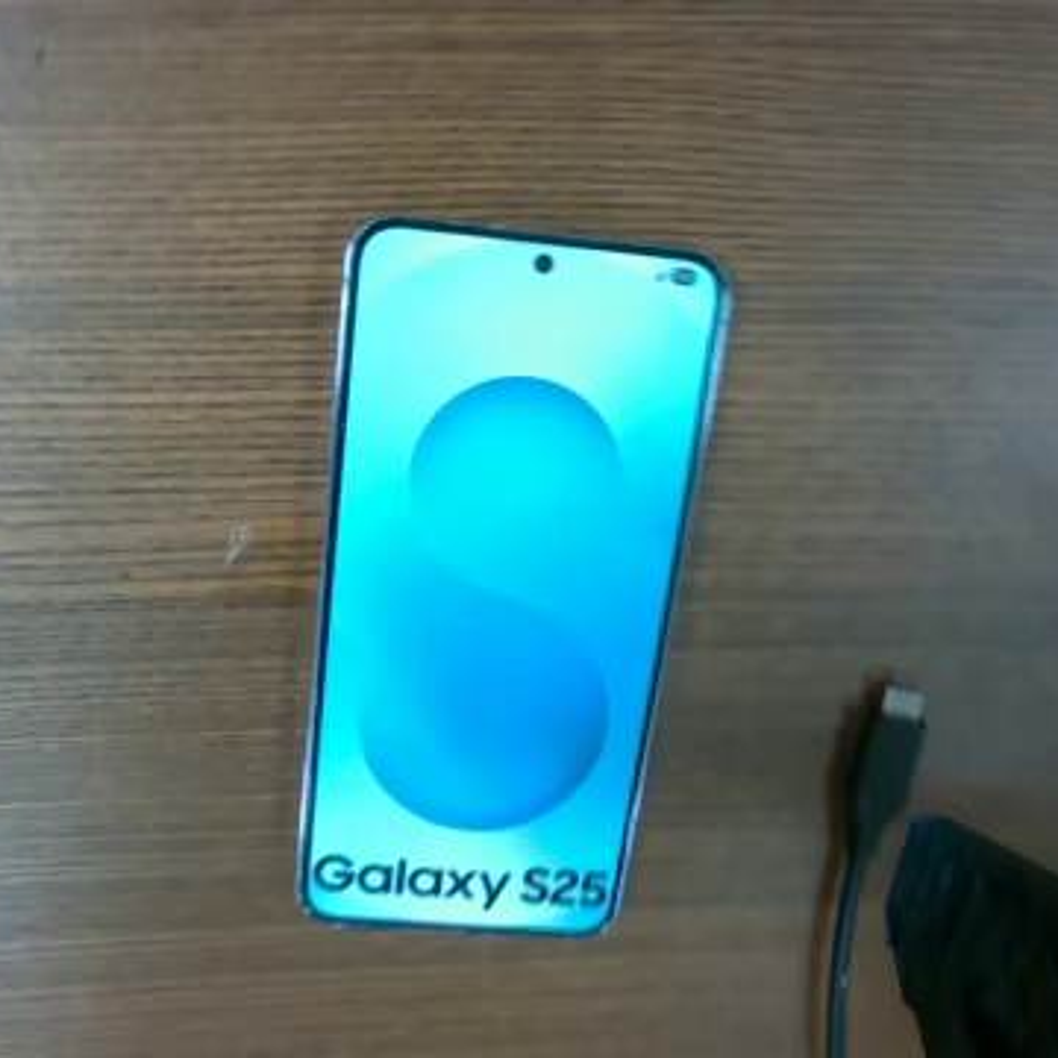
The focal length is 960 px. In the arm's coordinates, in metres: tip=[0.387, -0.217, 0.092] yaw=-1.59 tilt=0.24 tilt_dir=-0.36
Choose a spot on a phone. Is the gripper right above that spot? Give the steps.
Phone: pixel (530, 351)
Going straight down, the gripper lands at: (391, 588)
Offset right in the image: about 0.027 m
Offset up in the image: about 0.047 m
Image right, in the arm's axes = (cos(yaw), sin(yaw)) = (cos(-1.59), sin(-1.59)) = (-0.019, -1.000)
Image up, in the arm's axes = (-sin(yaw), cos(yaw)) = (1.000, -0.019)
Move = offset right * image right + offset up * image up = 0.027 * (-0.019, -1.000) + 0.047 * (1.000, -0.019) = (0.046, -0.028) m
Target = tip + move = (0.387, -0.217) + (0.046, -0.028) = (0.433, -0.245) m
Length of the move = sqrt(0.046^2 + (-0.028)^2) = 0.054 m
Lined up (within 0.02 m)? 0.054 >= 0.02, so no
